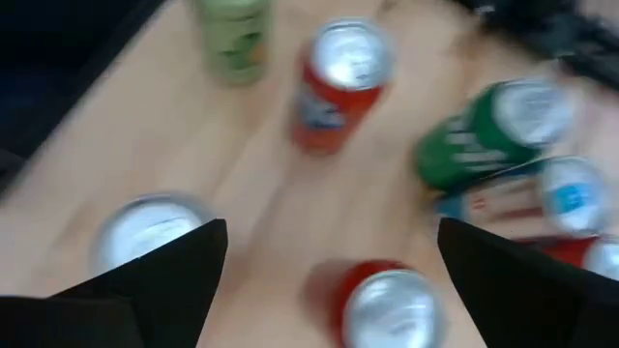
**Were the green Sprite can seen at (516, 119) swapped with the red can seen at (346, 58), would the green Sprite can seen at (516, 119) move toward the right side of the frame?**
No.

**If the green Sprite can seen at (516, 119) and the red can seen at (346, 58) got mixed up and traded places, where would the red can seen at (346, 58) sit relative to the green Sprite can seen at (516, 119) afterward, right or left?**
Right.

